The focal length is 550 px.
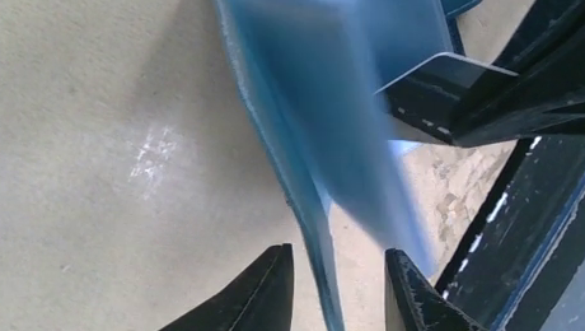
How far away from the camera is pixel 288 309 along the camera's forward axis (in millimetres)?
139

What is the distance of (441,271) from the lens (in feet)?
0.95

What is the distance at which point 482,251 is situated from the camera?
294 mm

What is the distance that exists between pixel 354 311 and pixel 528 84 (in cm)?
15.5

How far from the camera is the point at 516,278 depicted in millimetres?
317

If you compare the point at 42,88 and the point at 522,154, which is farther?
the point at 522,154

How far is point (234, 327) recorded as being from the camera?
0.09 m

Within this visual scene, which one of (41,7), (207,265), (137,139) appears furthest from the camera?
(207,265)

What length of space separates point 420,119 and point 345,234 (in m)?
0.07

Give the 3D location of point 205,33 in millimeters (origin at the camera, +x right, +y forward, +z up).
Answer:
(-27, 181, 42)

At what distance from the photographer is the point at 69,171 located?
181 millimetres

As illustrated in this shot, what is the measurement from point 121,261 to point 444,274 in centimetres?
17.1

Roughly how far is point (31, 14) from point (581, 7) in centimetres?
14.8

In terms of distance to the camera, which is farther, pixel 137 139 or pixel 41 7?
pixel 137 139

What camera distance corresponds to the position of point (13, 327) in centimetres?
19.4

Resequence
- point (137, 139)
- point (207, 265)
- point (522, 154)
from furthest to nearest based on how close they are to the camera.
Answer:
point (522, 154) > point (207, 265) > point (137, 139)

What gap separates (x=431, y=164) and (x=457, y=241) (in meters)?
0.06

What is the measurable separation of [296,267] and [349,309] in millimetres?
45

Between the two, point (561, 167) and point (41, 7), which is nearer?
point (41, 7)

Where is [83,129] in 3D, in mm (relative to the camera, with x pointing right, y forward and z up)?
(-63, 177, 11)

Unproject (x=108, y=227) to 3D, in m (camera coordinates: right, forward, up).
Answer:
(-0.061, 0.195, -0.021)

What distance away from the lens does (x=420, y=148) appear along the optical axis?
9.65 inches

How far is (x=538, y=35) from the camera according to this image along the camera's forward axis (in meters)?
0.15
